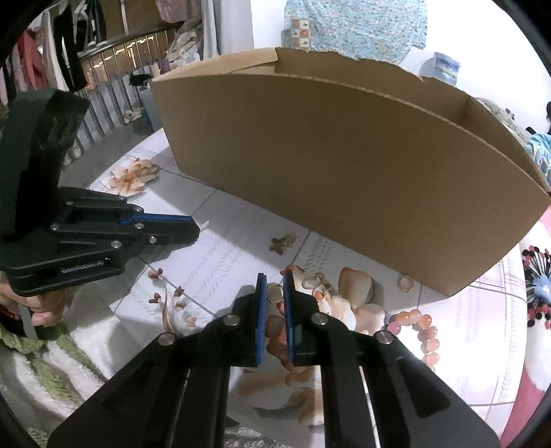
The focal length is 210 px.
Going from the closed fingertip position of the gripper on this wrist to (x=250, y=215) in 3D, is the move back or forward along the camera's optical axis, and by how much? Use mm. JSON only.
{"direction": "forward", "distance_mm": 47}

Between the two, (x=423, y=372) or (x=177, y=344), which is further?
(x=177, y=344)

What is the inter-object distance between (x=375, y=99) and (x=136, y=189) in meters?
0.25

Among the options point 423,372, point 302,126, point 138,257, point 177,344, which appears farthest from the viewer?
point 138,257

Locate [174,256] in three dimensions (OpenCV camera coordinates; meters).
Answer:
(-0.079, 0.023, 0.156)

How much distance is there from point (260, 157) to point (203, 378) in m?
0.12

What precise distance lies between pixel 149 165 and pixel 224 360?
0.27m

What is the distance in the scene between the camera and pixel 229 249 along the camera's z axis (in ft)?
0.52

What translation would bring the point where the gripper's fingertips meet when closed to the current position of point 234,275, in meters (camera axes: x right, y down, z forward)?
(-0.028, -0.003, 0.015)

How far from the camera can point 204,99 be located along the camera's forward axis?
0.12 metres

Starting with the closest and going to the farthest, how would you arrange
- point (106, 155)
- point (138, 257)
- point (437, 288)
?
1. point (437, 288)
2. point (138, 257)
3. point (106, 155)

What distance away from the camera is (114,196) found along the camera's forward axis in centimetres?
14.2

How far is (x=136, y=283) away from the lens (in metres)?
0.14

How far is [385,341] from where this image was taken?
0.204ft

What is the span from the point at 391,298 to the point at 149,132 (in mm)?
1924

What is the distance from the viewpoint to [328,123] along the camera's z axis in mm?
87

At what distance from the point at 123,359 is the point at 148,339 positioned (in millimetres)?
31

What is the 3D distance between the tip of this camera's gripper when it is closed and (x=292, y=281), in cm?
2.1

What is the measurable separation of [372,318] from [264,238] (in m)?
0.10

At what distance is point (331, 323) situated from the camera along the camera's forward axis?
77mm

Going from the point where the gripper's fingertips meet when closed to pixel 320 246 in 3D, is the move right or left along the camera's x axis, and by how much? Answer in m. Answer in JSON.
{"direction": "right", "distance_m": 0.034}

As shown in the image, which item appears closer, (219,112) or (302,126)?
(302,126)

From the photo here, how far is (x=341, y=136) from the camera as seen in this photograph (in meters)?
0.09

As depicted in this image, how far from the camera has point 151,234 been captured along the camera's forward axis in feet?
0.41

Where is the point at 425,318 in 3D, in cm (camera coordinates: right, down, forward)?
(10.3, 6.1, 10.6)

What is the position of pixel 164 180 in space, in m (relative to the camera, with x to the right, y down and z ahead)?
(-0.126, -0.056, 0.219)

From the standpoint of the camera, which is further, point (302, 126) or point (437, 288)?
point (437, 288)
